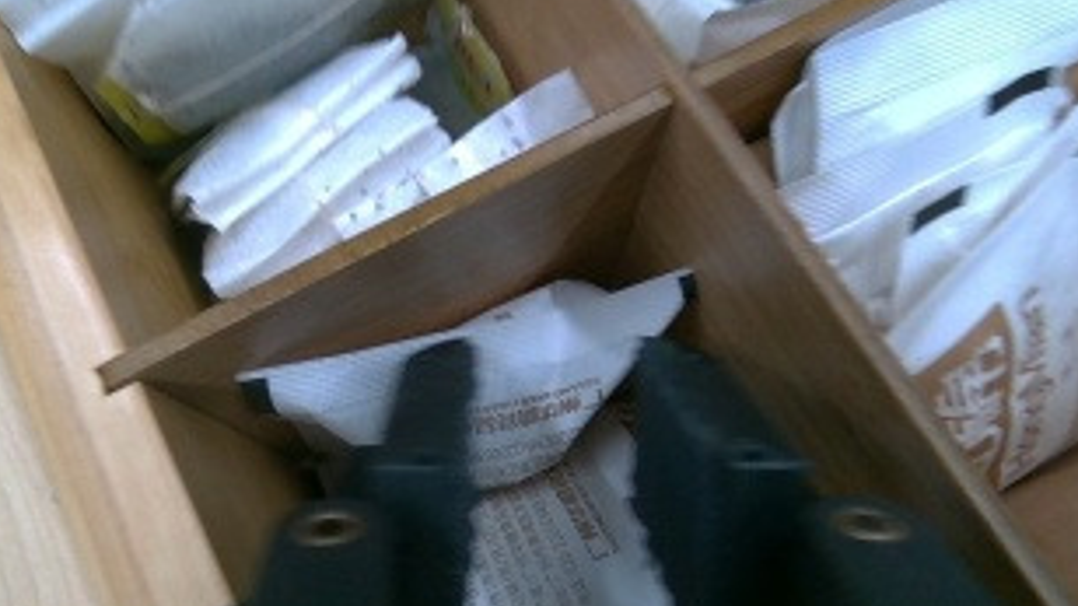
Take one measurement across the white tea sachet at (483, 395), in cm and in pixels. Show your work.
Real span ≈ 2.1 cm
Opposite edges: (463, 325), (509, 486)
Apparent span = sqrt((509 - 463)^2 + (486 - 325)^2) = 167 px
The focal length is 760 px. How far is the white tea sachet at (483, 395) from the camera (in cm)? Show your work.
Depth = focal length * real span / apparent span = 760 * 2.1 / 167 = 9.6 cm
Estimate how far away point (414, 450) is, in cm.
7.1
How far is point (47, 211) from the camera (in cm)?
8.6
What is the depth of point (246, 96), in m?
0.123
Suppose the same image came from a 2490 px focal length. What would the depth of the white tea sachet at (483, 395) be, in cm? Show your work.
Depth = focal length * real span / apparent span = 2490 * 2.1 / 167 = 31.3 cm
